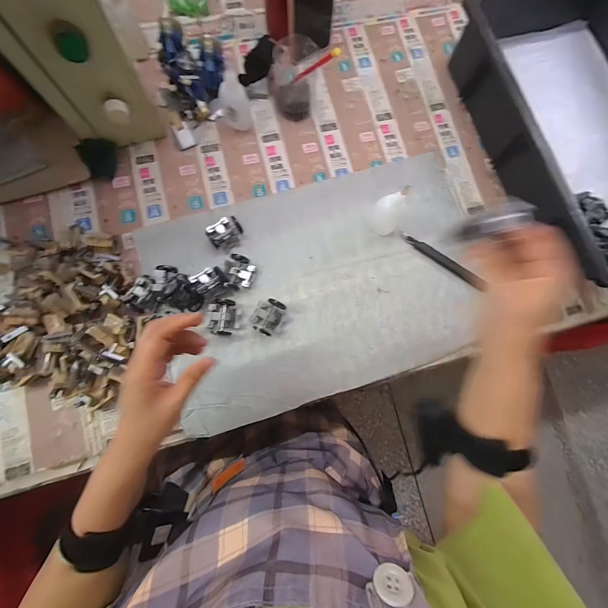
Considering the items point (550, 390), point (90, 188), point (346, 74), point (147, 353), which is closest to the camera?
point (147, 353)

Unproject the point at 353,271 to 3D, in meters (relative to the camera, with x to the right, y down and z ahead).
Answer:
(0.073, -0.049, 0.414)

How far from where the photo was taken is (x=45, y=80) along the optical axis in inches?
12.24

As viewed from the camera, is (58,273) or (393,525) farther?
(58,273)

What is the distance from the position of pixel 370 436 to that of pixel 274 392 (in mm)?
828

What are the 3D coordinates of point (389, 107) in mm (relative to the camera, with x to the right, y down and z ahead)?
(141, -324, 461)

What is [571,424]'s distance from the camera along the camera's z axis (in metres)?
1.111

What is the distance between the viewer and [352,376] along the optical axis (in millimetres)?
389

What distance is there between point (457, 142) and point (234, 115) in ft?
1.174

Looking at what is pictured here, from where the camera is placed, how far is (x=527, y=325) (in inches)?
9.63

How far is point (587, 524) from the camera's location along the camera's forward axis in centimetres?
103.7

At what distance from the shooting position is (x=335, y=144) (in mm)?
450

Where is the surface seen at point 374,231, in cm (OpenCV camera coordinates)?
(10.7, -11.0, 42.6)

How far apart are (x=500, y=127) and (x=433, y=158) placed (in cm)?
9.2

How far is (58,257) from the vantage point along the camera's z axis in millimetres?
362

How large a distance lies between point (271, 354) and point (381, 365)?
0.156 metres

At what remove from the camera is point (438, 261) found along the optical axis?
425 millimetres

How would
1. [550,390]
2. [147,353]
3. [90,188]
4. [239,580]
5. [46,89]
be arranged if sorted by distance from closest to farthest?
[239,580]
[147,353]
[46,89]
[90,188]
[550,390]

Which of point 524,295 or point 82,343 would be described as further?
point 82,343

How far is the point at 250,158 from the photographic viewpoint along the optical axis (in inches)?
16.93

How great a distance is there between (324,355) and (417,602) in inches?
9.76

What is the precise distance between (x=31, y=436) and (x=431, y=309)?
1.798 ft

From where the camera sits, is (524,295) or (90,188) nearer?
(524,295)
